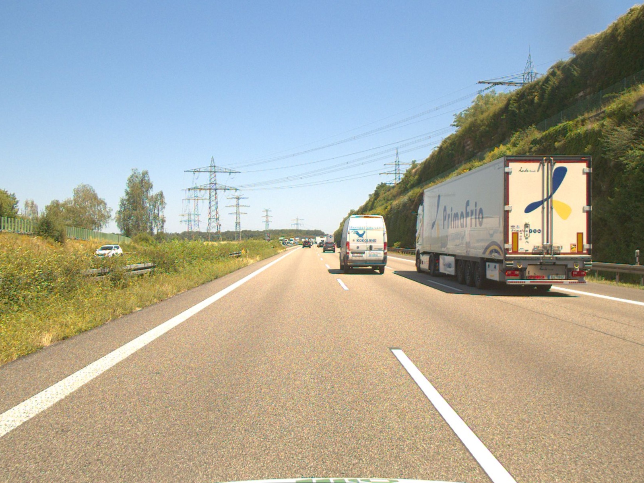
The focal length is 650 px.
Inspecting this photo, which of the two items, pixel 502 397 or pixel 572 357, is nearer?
pixel 502 397

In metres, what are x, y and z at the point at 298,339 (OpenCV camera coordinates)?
(-0.37, 1.46, 10.12)

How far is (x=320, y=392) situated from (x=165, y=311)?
26.6 feet

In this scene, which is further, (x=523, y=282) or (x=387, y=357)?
(x=523, y=282)

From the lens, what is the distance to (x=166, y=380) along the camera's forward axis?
7.14m

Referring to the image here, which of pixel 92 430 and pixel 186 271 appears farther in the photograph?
pixel 186 271

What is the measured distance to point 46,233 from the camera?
7209 cm

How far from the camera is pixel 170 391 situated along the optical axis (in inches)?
260

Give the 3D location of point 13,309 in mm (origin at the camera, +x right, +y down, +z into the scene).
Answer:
(-5258, 1107, 11014)

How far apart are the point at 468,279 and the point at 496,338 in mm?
13662

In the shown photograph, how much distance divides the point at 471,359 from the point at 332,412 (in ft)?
10.9

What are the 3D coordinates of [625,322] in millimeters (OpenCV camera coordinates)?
(5963, 1513, 12875)

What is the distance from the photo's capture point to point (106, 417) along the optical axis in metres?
5.65

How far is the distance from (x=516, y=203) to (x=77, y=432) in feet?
50.3

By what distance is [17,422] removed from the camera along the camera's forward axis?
546 centimetres

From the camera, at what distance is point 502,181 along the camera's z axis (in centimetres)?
1897

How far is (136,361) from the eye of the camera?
827 centimetres

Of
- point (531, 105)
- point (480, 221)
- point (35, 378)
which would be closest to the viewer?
point (35, 378)

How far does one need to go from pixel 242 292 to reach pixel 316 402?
13.3m

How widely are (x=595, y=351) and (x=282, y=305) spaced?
805 centimetres

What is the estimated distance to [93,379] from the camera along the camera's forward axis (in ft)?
23.7

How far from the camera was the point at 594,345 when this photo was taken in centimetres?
983

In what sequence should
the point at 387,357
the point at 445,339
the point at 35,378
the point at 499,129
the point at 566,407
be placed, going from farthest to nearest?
1. the point at 499,129
2. the point at 445,339
3. the point at 387,357
4. the point at 35,378
5. the point at 566,407
